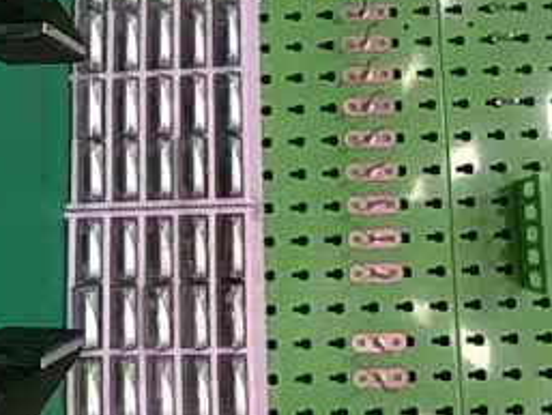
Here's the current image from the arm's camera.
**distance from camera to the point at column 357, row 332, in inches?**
26.5 in

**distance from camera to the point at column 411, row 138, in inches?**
27.0 in

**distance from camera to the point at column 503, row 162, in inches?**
26.5 in

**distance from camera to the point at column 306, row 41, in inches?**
27.9 in

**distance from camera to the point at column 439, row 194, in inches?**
26.7 in

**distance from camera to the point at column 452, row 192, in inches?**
26.6 in

